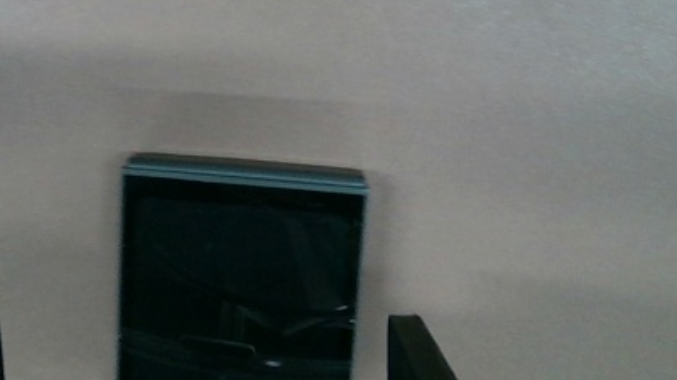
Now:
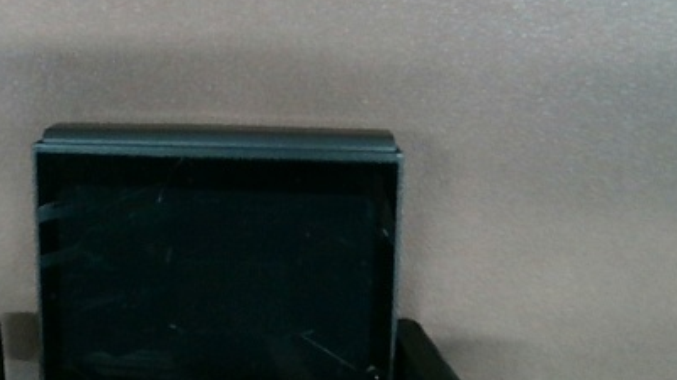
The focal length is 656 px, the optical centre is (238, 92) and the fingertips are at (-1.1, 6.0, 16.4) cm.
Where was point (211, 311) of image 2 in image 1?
[234, 285]
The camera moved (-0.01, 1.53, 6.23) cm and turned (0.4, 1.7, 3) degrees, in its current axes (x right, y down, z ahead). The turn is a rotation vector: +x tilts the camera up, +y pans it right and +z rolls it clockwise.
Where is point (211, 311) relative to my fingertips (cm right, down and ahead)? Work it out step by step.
In image 1: (234, 285)
Lens distortion: small
With the camera's turn undone = (234, 285) rotated by (-0.4, -1.7, -3) degrees = (225, 291)
Disparity in y = 291 − 311 = -20 px
Pixels from centre = 291 − 92 = 199 px
Depth = (focal length × move down − pixels from centre × move ahead) ÷ disparity = (656 × 1.53 − 199 × 6.23) ÷ (-20) = (1003.68 − 1239.77) ÷ (-20) = -236.09 ÷ (-20) = 11.8 cm
Right of the camera = (x − centre x) × depth ÷ focal length = (211 − 238) × 11.8 ÷ 656 = -0.5 cm
Down from the camera = (y − centre y) × depth ÷ focal length = (311 − 92) × 11.8 ÷ 656 = 3.9 cm
Offset = (right, down, depth) − fingertips = (-0.5, 3.9, 11.8) − (-1.1, 6.0, 16.4) = (0.6, -2.1, -4.6) cm
Between the fingers? no
